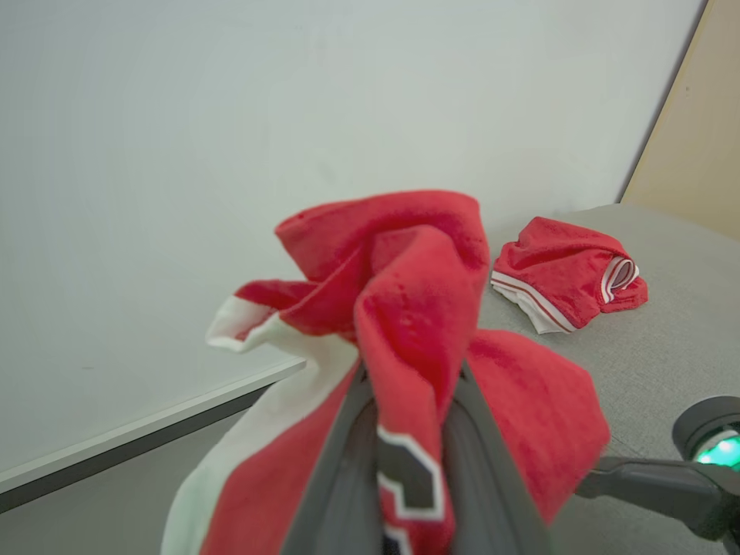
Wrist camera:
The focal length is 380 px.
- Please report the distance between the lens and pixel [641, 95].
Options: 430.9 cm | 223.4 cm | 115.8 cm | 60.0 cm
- 115.8 cm
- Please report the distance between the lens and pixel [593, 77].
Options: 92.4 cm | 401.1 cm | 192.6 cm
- 92.4 cm
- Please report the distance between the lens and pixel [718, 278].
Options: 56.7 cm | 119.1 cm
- 56.7 cm
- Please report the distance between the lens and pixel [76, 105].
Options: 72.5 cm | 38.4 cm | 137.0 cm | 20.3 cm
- 38.4 cm
